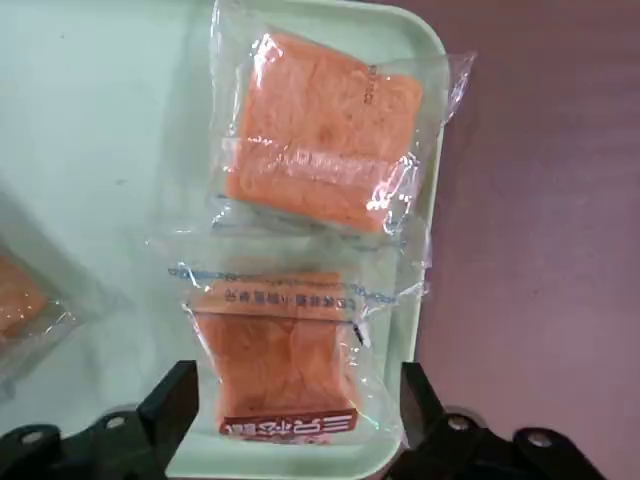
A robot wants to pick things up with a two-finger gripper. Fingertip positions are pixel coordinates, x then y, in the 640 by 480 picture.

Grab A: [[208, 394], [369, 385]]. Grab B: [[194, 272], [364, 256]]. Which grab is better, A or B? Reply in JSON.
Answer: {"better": "A", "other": "slips"}

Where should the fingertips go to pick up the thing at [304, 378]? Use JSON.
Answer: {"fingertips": [[192, 343], [368, 339]]}

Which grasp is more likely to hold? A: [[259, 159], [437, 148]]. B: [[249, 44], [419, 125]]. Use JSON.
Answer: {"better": "B", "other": "finger_hits_object"}

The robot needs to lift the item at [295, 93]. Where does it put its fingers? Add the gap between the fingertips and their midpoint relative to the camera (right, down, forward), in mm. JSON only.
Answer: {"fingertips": [[299, 233], [355, 55]], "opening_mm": 89, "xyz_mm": [2, -48, 190]}

